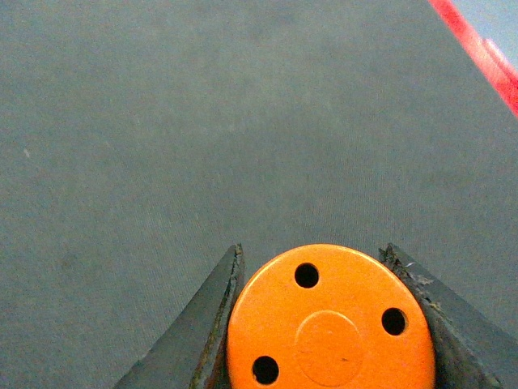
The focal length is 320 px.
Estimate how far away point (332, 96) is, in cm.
32.2
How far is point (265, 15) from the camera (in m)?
0.408
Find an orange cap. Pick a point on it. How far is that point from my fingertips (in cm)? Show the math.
Where the fingertips would meet: at (292, 274), depth ≈ 10.1 cm
Orange cap: at (322, 318), depth ≈ 7.1 cm
Ahead = object depth − fingertip depth = 7.1 − 10.1 = -3.0 cm
Right of the fingertips ≈ 0.4 cm
Down from the fingertips ≈ 0.3 cm
Distance = √(ahead² + right² + down²) = √((-3.0)² + 0.4² + 0.3²) = 3.0 cm
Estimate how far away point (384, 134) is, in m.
0.293
